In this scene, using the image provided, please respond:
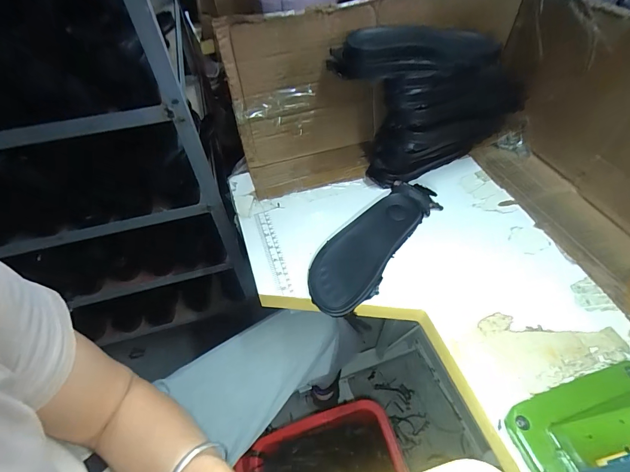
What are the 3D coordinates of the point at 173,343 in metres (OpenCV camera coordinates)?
(-0.495, 0.378, 1.181)

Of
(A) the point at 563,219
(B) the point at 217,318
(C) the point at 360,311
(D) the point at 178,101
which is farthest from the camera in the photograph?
(B) the point at 217,318

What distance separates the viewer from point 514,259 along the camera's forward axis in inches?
19.52

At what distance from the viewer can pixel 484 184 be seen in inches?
23.53

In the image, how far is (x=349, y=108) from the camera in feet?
2.074

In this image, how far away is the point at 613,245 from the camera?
0.501 meters

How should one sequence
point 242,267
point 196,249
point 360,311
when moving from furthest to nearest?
point 242,267 → point 196,249 → point 360,311

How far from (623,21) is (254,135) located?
558 mm

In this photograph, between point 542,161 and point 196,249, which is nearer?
point 542,161

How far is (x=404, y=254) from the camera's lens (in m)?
0.511

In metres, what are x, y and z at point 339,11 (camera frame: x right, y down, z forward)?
(0.039, -0.355, 0.534)

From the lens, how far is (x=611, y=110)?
497mm

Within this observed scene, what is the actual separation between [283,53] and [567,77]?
45.7 centimetres

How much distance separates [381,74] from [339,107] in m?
0.117

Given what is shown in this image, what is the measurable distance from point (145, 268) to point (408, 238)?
0.760m

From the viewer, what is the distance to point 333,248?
1.672 feet

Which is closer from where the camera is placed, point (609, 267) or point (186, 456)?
point (186, 456)

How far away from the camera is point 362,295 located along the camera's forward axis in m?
0.450

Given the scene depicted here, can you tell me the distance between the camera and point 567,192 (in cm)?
57.0

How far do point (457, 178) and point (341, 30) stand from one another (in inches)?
12.74

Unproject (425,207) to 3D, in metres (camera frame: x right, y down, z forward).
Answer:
(0.181, -0.046, 0.552)

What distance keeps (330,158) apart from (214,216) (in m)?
0.338
